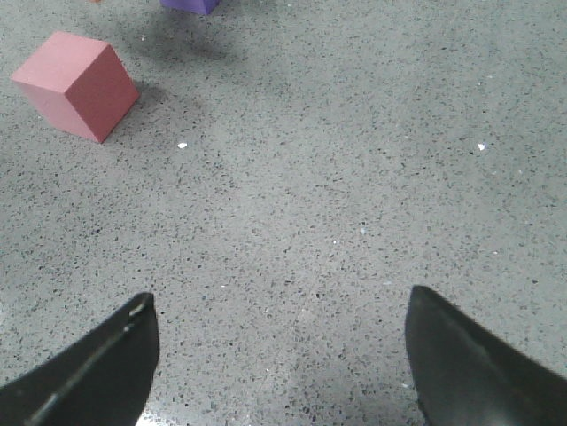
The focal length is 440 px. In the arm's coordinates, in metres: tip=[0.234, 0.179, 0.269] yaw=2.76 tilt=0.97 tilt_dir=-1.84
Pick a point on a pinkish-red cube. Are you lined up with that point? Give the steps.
Pinkish-red cube: pixel (75, 80)
Spot straight below the gripper: (338, 417)
Error right in the image ≈ -0.175 m
Error up in the image ≈ 0.227 m
Image right, in the arm's axes = (cos(yaw), sin(yaw)) = (cos(2.76), sin(2.76)) = (-0.928, 0.372)
Image up, in the arm's axes = (-sin(yaw), cos(yaw)) = (-0.372, -0.928)
Move = error right × image right + error up × image up = -0.175 × (-0.928, 0.372) + 0.227 × (-0.372, -0.928) = (0.078, -0.276) m
Target = tip + move = (0.234, 0.179) + (0.078, -0.276) = (0.312, -0.097) m
Distance to move = √(0.078² + (-0.276)²) = 0.287 m
Lined up (within 0.02 m)? 0.287 ≥ 0.02, so no
